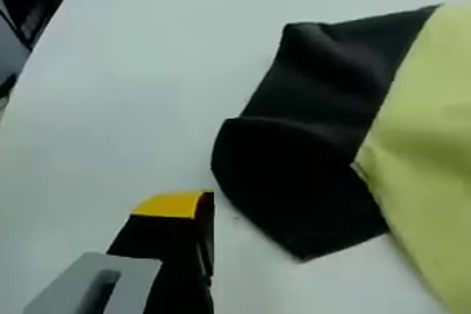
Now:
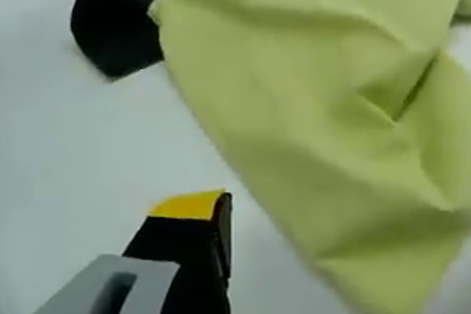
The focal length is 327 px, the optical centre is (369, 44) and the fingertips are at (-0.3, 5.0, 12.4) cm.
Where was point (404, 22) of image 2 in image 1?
out of view
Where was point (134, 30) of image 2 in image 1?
[322, 181]
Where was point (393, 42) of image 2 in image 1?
out of view
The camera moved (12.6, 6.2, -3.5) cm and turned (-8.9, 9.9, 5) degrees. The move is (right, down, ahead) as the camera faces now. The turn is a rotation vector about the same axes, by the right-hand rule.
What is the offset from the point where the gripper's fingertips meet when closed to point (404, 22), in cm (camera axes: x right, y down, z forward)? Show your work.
Same point in image 1: out of view, so can't triangulate
Depth ≈ 20.2 cm
Right of the camera = (x − centre x) × depth / focal length = (404 − 369) × 20.2 / 327 = 2.2 cm
Down from the camera = (y − centre y) × depth / focal length = (22 − 44) × 20.2 / 327 = -1.4 cm
From the fingertips = (right, down, depth) − fingertips = (2.2, -1.4, 20.2) − (-0.3, 5.0, 12.4) = (2.5, -6.4, 7.8) cm
Between the fingers? no
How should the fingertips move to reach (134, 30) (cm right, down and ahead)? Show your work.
Same point in image 1: (322, 181)
Lens distortion: too large to triangulate
Depth ≈ 19.0 cm
Right of the camera ≈ -16.8 cm
Down from the camera ≈ -1.0 cm
From the fingertips = (right, down, depth) − fingertips = (-16.8, -1.0, 19.0) − (-0.3, 5.0, 12.4) = (-16.5, -6.0, 6.6) cm
Between the fingers? no
